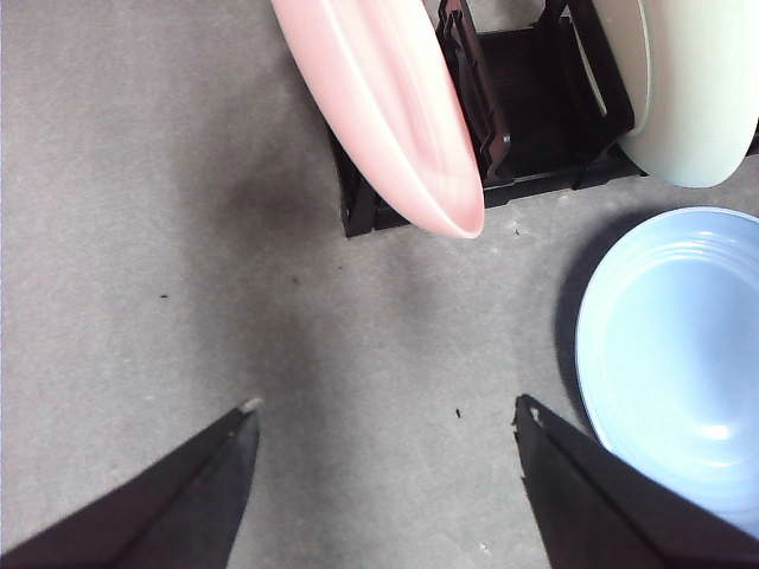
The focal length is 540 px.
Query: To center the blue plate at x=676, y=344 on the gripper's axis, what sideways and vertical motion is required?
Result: 18 cm to the right, then 9 cm down
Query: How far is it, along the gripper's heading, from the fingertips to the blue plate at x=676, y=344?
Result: 21 cm
